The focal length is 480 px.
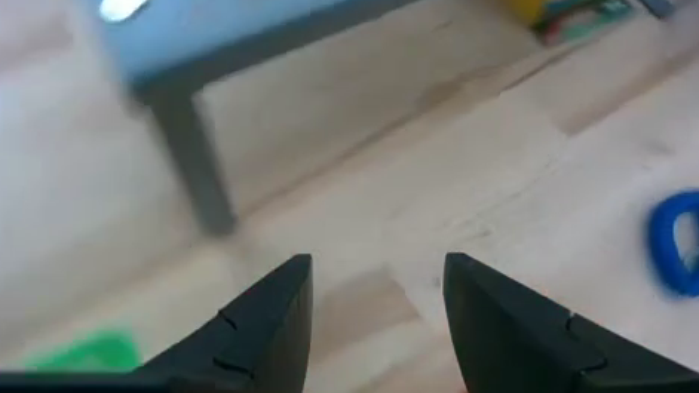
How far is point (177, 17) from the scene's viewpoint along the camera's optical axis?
11.4 cm

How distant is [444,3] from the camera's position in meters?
0.30

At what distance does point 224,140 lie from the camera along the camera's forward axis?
0.833 feet

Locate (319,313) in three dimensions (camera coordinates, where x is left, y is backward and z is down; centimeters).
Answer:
(1.4, -22.6, 5.5)

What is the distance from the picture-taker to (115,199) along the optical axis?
0.778ft

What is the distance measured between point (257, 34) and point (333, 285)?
14.3 cm

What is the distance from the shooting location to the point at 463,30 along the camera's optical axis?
0.29m

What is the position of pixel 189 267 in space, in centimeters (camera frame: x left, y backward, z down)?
(7.7, -22.9, 3.4)

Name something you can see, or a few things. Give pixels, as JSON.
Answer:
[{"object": "blue band", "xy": [687, 242]}]

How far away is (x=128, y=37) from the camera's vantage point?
4.37 inches

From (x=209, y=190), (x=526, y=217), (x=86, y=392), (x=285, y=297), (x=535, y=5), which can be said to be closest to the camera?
(x=86, y=392)

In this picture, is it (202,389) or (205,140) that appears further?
(205,140)

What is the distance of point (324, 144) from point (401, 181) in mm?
46

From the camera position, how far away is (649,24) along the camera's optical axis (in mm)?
308

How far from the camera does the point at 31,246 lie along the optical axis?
0.23 metres

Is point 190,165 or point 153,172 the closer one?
point 190,165

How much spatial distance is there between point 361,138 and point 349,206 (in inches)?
1.57

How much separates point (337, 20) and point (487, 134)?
165 mm
